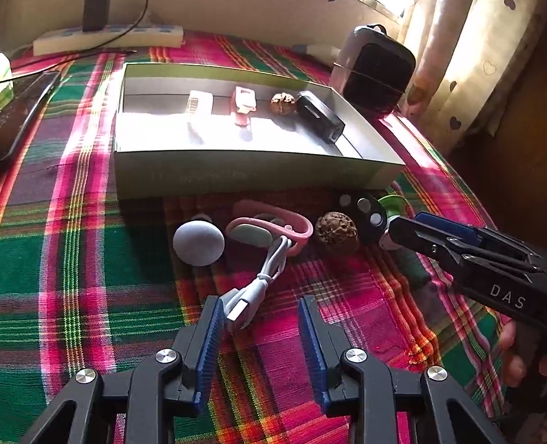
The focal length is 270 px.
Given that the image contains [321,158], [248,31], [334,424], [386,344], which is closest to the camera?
[334,424]

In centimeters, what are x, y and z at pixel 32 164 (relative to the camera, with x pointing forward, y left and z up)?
(13.7, 17.2, 4.4)

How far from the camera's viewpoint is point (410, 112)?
20.41 inches

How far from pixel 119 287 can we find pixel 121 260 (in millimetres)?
16

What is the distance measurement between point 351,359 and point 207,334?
49mm

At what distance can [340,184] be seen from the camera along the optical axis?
221mm

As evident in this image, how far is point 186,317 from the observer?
0.12 meters

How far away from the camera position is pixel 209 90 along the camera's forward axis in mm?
254

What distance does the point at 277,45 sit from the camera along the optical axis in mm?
537

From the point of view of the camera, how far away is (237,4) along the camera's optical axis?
433mm

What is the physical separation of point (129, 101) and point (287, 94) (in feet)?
0.53

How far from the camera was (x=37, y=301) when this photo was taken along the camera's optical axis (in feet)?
0.31

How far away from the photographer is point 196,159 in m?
0.14

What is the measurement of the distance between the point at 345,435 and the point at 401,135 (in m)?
0.44

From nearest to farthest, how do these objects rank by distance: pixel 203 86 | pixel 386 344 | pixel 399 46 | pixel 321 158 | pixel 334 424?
1. pixel 334 424
2. pixel 386 344
3. pixel 321 158
4. pixel 203 86
5. pixel 399 46

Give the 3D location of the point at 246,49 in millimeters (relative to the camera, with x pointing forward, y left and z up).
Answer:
(442, 46, 326)

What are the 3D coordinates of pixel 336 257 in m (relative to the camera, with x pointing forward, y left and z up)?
(0.180, -0.042, -0.024)

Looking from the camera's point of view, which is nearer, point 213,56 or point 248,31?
point 213,56

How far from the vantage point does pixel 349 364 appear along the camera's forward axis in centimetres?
7.2

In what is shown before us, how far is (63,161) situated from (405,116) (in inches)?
24.08

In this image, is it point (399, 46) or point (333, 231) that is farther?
point (399, 46)

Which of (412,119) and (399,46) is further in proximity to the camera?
(412,119)

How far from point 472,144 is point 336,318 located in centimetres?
106.1
